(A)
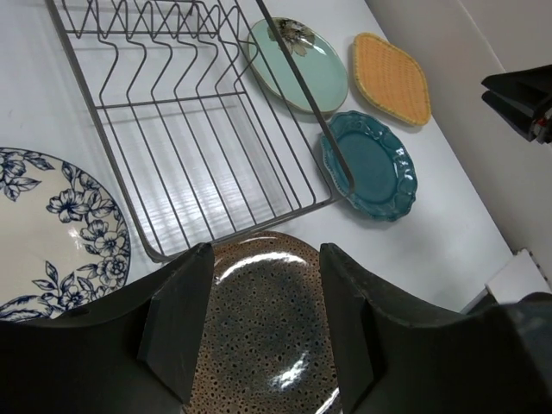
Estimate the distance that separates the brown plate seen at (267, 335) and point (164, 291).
33.0 centimeters.
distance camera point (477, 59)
69.8 centimeters.
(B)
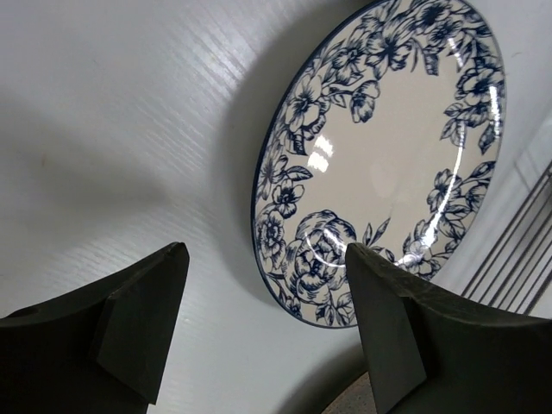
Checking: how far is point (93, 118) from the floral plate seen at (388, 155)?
17.1 centimeters.
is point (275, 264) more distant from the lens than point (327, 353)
No.
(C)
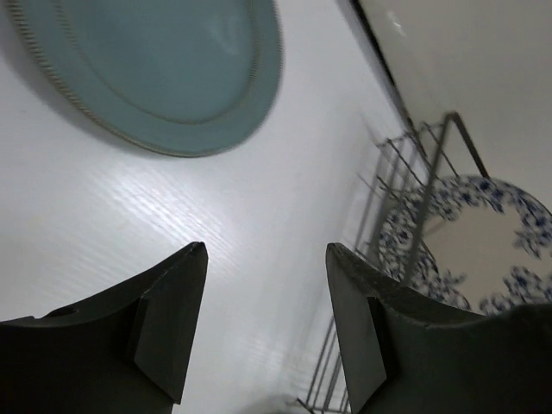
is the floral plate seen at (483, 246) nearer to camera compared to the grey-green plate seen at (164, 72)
No.
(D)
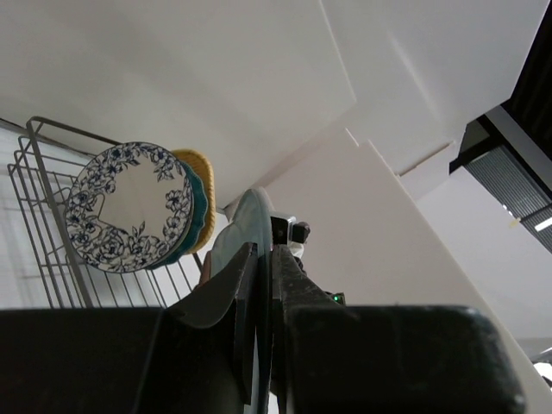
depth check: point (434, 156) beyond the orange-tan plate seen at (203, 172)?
Yes.
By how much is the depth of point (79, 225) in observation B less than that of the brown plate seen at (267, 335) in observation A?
24.8 centimeters.
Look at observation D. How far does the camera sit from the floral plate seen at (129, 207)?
54.1 centimeters.
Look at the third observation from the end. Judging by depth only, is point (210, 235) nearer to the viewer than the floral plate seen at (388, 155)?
Yes.
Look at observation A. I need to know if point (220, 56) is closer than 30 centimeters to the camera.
No.
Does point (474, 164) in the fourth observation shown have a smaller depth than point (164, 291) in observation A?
No.
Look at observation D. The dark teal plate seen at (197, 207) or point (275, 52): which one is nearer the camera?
The dark teal plate seen at (197, 207).
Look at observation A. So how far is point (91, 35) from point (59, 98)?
11.0 centimeters.
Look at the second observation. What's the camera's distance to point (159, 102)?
14.5 centimeters.
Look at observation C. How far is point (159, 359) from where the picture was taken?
9.1 centimeters.
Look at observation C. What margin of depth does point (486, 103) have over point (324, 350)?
8.1 centimeters.
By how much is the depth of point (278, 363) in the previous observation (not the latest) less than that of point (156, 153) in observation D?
18.3 centimeters.
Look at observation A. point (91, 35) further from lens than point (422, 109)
No.
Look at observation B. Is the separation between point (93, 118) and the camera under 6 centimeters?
No.
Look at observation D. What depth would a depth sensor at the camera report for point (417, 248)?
87.8 centimeters.
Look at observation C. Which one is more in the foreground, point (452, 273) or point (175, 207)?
Point (175, 207).
